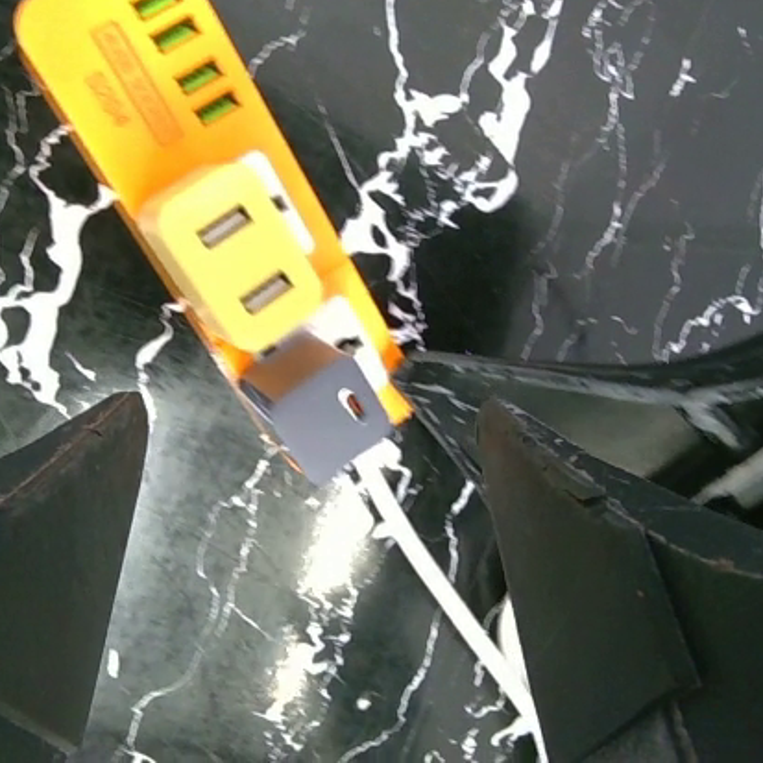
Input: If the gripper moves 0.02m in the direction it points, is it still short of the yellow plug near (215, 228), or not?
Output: yes
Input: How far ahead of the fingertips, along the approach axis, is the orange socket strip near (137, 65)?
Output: 9.4cm
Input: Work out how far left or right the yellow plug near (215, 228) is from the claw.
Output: 2.2cm to the left
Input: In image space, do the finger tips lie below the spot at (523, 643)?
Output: no
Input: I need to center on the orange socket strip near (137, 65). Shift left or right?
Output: left
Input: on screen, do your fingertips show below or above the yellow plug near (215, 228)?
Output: below
